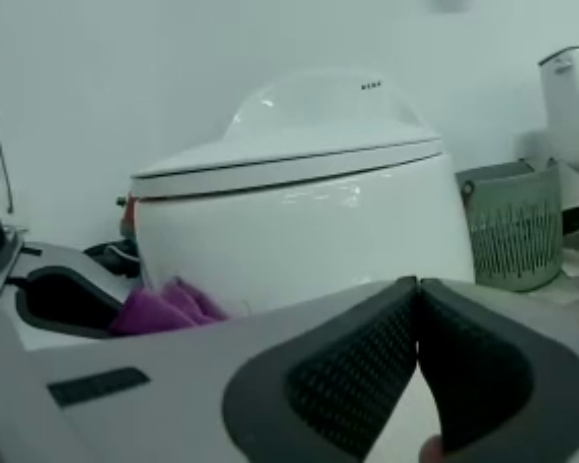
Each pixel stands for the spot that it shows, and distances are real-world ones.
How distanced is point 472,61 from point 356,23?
17.10 inches

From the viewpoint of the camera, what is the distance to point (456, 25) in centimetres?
76.1

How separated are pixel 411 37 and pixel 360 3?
22.4 centimetres

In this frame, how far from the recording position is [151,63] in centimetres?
112.0

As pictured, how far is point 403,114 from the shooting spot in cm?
57.0

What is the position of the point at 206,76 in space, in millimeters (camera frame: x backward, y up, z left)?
(-1080, 534, 336)

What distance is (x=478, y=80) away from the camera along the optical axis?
0.791 m

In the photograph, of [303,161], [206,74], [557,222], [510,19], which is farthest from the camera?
[206,74]

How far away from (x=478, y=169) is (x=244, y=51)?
0.923 metres

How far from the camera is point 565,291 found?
1.891ft

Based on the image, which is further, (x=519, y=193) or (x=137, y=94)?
(x=137, y=94)

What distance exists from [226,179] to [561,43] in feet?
4.001

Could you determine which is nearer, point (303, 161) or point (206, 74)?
point (303, 161)

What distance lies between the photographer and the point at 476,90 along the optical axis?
0.803 m

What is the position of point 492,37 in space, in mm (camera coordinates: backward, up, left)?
(-730, 639, -656)

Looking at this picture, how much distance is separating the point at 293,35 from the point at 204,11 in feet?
1.273

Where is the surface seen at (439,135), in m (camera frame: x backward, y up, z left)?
(-0.882, 0.299, -0.477)

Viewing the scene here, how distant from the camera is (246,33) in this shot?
0.995 metres

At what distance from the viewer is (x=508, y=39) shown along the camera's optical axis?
71.2 cm

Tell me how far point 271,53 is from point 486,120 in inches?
31.37

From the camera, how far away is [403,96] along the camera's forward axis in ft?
1.902

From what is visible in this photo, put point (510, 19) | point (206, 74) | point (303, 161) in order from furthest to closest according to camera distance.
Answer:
point (206, 74) > point (510, 19) > point (303, 161)

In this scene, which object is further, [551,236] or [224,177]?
[551,236]
